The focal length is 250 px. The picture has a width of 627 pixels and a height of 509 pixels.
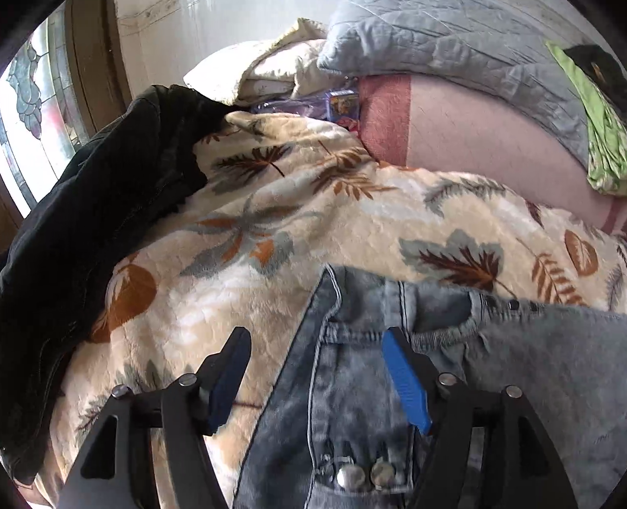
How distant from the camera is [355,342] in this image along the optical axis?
170 millimetres

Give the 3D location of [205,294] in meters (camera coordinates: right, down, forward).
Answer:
(-0.098, 0.035, 0.207)

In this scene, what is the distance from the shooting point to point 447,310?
0.608 feet

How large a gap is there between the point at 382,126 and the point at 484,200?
22.5cm

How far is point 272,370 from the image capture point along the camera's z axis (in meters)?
0.167

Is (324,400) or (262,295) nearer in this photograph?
(324,400)

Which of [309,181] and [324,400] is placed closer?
[324,400]

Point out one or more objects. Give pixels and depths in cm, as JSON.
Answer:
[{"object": "blanket", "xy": [276, 216], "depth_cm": 28.7}, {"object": "jeans", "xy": [357, 393], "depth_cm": 14.2}]

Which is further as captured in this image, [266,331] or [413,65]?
[413,65]

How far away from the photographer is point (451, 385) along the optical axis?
0.063 meters

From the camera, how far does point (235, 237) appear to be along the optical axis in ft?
0.869

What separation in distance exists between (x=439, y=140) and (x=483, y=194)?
0.127 metres

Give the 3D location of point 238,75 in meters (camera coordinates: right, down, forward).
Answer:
(-0.145, -0.350, 0.370)

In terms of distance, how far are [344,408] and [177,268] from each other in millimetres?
204

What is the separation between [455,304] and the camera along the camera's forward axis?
7.47 inches

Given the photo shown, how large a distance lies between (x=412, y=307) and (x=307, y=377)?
0.332ft

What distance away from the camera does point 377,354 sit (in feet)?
0.531

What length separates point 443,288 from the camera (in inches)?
8.16
